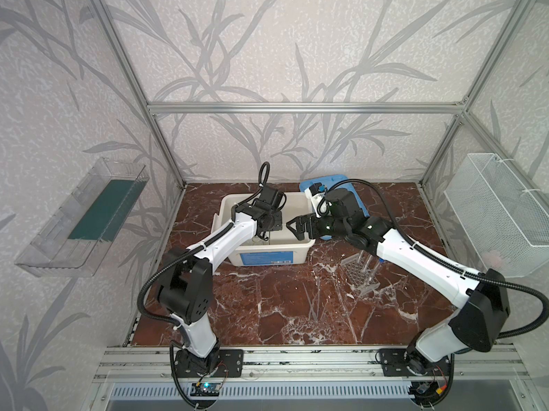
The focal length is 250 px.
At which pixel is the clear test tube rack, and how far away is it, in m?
(358, 270), 0.923 m
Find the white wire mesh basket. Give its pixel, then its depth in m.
(506, 229), 0.656 m
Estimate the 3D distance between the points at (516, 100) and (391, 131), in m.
0.40
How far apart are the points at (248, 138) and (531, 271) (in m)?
1.04
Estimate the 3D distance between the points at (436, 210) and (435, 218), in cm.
4.6
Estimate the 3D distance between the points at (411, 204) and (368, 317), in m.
0.56
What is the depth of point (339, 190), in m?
0.62
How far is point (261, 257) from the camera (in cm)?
88.9
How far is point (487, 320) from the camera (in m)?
0.42
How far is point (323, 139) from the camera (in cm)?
111.1
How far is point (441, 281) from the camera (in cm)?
46.9
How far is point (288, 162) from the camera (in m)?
1.20
